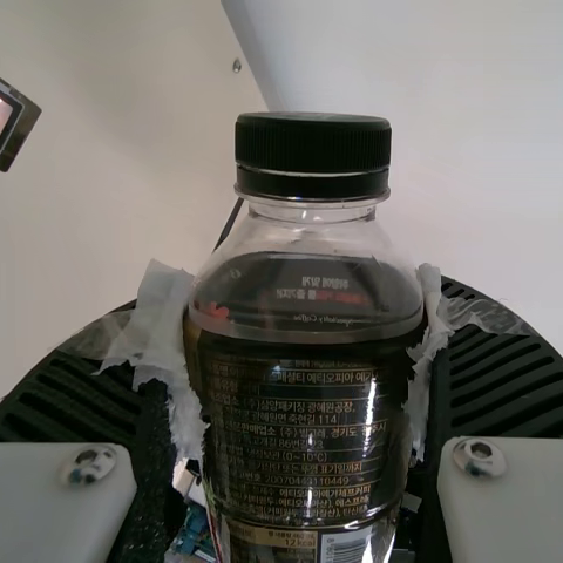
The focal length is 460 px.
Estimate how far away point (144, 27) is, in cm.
36.7
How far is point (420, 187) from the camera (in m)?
0.723
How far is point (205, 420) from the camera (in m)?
0.102
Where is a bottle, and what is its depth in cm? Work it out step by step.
Position in the image: (305, 310)
Edges: (184, 338), (420, 338)
Apparent size = 420 - 184 = 236 px
True size ~ 5.1 cm
Distance = focal length * true size / apparent size = 460 * 5.1 / 236 = 9.9 cm
